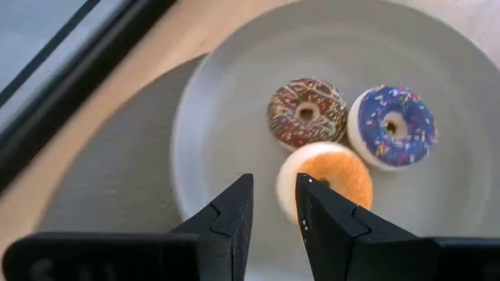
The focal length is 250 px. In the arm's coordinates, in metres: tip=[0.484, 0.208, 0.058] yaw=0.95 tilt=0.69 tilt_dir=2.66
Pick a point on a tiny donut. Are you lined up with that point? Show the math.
Tiny donut: pixel (306, 109)
Spot straight below the gripper: (277, 194)
Offset right in the picture ≈ 0.019 m
Offset up in the picture ≈ 0.049 m
Picture right, in the arm's axes = (cos(yaw), sin(yaw)) = (cos(0.95), sin(0.95)) = (0.582, 0.813)
Picture up, in the arm's axes = (-sin(yaw), cos(yaw)) = (-0.813, 0.582)
Move = offset right · picture right + offset up · picture up = 0.019 · (0.582, 0.813) + 0.049 · (-0.813, 0.582) = (-0.029, 0.044) m
Target = tip + move = (0.484, 0.208) + (-0.029, 0.044) = (0.455, 0.252) m
Distance to move = √((-0.029)² + 0.044²) = 0.053 m
Lined up (within 0.02 m)? 0.053 ≥ 0.02, so no
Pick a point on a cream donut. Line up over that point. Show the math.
Cream donut: pixel (322, 159)
Spot straight below the gripper: (277, 194)
Offset right in the picture ≈ 0.023 m
Offset up in the picture ≈ 0.015 m
Picture right, in the arm's axes = (cos(yaw), sin(yaw)) = (cos(0.95), sin(0.95)) = (0.582, 0.813)
Picture up, in the arm's axes = (-sin(yaw), cos(yaw)) = (-0.813, 0.582)
Move = offset right · picture right + offset up · picture up = 0.023 · (0.582, 0.813) + 0.015 · (-0.813, 0.582) = (0.001, 0.027) m
Target = tip + move = (0.484, 0.208) + (0.001, 0.027) = (0.485, 0.235) m
Distance to move = √(0.001² + 0.027²) = 0.027 m
Lined up before the move (within 0.02 m)? 0.027 ≥ 0.02, so no
